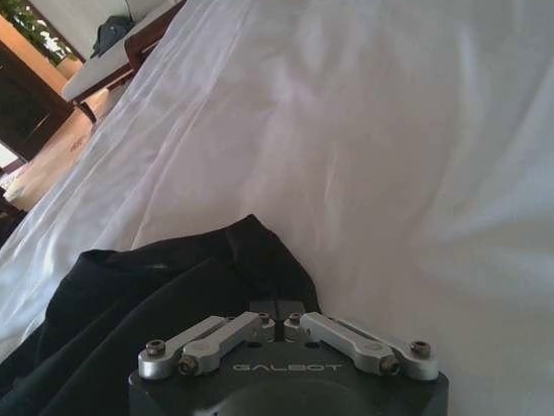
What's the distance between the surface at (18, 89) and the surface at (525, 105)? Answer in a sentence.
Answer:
The surface at (18, 89) and the surface at (525, 105) are 500.4 cm apart.
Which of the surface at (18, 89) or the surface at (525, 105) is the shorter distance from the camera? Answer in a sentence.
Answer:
Looking at the surface at (18, 89) and the surface at (525, 105), the camera sits closer to the surface at (525, 105).
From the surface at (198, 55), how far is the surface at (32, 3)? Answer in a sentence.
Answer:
The 3D distance between the surface at (198, 55) and the surface at (32, 3) comes to 398.2 cm.
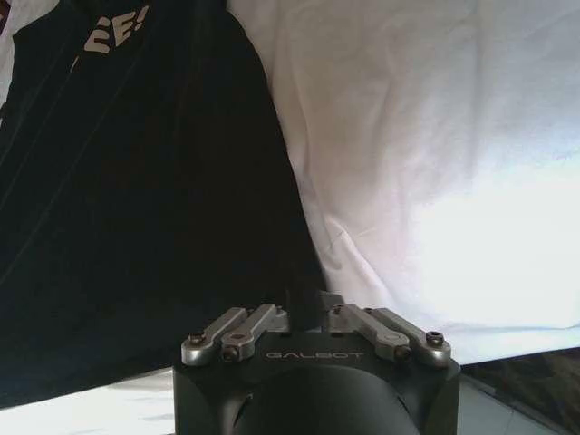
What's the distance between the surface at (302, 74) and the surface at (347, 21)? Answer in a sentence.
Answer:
The surface at (302, 74) and the surface at (347, 21) are 5.0 cm apart.
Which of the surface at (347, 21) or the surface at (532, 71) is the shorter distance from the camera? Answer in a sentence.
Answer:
Looking at the surface at (347, 21) and the surface at (532, 71), the camera sits closer to the surface at (532, 71).
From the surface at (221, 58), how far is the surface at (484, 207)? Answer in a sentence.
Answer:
The 3D distance between the surface at (221, 58) and the surface at (484, 207) comes to 27.6 cm.
